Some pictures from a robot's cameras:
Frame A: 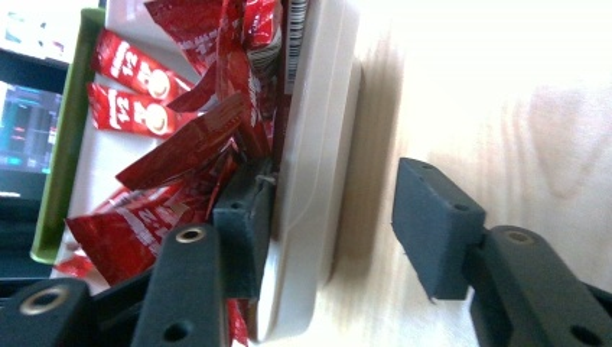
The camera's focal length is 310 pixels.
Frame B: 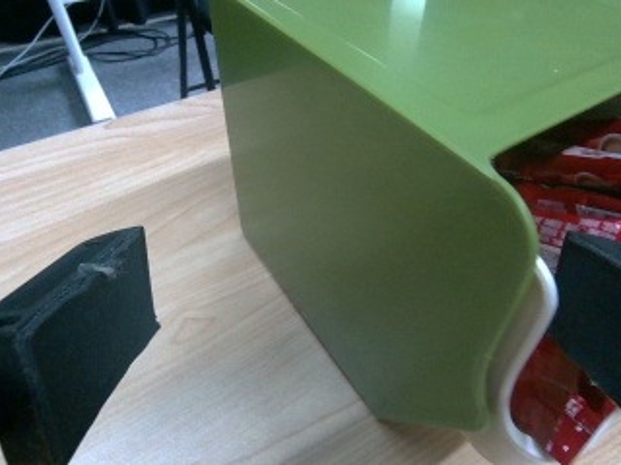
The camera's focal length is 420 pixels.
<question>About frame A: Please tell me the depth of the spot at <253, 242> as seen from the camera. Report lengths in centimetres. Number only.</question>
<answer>7.2</answer>
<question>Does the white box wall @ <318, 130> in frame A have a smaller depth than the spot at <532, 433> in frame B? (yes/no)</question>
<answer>Yes.</answer>
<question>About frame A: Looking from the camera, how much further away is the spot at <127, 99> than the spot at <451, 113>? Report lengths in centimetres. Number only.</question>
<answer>5.7</answer>
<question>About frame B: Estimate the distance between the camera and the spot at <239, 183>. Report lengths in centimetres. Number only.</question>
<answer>20.7</answer>
